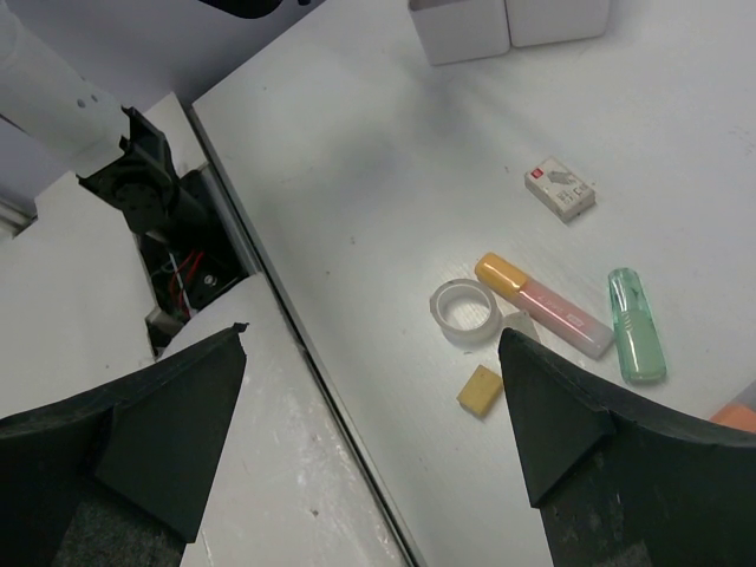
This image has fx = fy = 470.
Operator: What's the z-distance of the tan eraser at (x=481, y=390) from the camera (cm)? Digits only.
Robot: 34.1
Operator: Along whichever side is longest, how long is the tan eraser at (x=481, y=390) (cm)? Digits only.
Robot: 3.3
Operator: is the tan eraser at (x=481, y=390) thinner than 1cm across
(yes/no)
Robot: No
